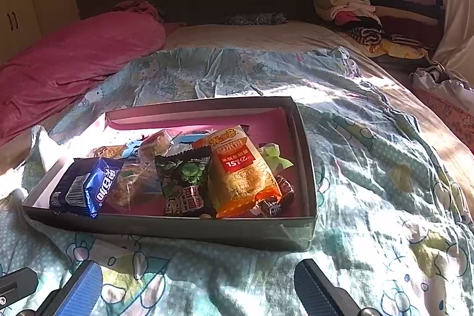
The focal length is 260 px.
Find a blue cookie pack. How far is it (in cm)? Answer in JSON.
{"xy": [86, 187], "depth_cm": 20.5}
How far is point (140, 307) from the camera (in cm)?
17.9
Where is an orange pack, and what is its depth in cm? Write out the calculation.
Location: (240, 170)
Edge pixels: (208, 182), (263, 158)
Span in the image = sqrt((263 - 208)**2 + (182 - 158)**2) = 60 px
Actual span ~ 4.7 cm
Depth = focal length * actual span / span in the image = 260 * 4.7 / 60 = 20.4 cm
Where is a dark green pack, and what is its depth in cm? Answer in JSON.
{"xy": [186, 182], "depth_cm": 20.7}
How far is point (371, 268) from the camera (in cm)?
16.1
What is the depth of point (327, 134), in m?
0.296
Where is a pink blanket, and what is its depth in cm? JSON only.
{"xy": [36, 82], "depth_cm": 57.6}
